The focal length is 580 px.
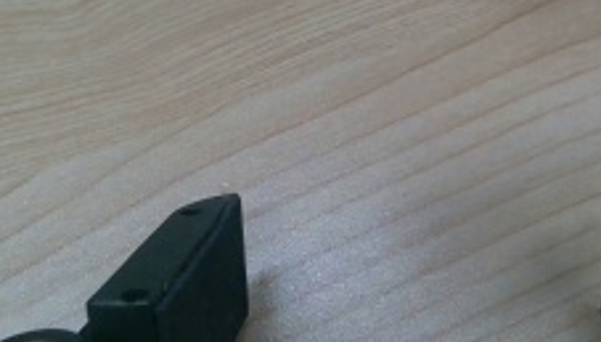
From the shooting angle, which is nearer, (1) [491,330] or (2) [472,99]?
(1) [491,330]

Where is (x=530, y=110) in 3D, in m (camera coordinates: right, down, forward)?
(0.052, -0.014, 0.126)

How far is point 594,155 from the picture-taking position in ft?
0.39

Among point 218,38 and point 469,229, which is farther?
point 218,38

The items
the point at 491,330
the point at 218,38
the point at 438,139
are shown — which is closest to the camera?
the point at 491,330

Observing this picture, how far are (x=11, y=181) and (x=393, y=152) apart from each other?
0.08m

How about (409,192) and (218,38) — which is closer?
(409,192)

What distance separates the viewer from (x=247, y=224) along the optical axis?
0.12 meters

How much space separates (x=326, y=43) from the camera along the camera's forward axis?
0.464 ft

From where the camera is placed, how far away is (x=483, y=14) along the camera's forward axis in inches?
5.61

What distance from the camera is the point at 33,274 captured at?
116 mm

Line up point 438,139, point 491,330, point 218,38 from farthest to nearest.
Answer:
point 218,38 → point 438,139 → point 491,330

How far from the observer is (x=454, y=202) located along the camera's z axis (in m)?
0.12

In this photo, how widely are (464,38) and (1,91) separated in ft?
0.36

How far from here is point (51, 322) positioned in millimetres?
111

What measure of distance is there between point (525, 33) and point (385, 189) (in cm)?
5.7

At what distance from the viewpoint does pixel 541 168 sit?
4.64 inches

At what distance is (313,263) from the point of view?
112mm

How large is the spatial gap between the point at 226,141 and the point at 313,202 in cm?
2.5

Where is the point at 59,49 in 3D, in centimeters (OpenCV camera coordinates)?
(-5.7, -2.9, 14.8)

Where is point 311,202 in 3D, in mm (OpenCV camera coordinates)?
(2, 7, 119)

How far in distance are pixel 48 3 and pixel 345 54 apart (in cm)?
7.7

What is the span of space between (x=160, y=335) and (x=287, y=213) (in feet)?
0.18
